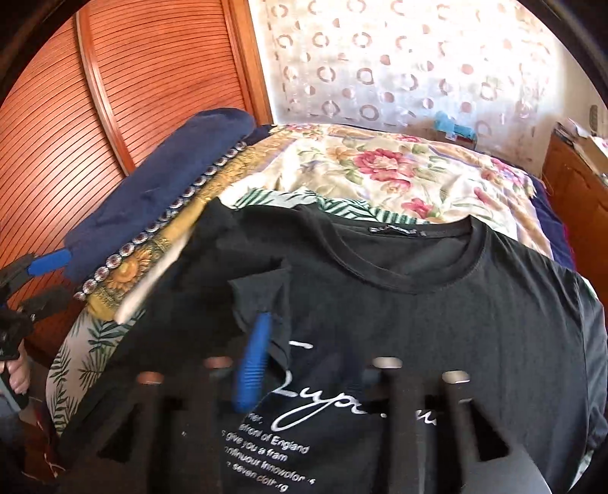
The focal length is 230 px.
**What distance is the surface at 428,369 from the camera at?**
It's about 12.9 centimeters away.

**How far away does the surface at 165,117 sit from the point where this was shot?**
Close to 56.5 centimeters.

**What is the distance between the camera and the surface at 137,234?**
About 15.7 centimeters.

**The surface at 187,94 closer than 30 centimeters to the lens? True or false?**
false

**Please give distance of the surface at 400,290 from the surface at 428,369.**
Approximately 6.5 centimeters.

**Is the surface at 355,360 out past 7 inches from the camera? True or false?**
false

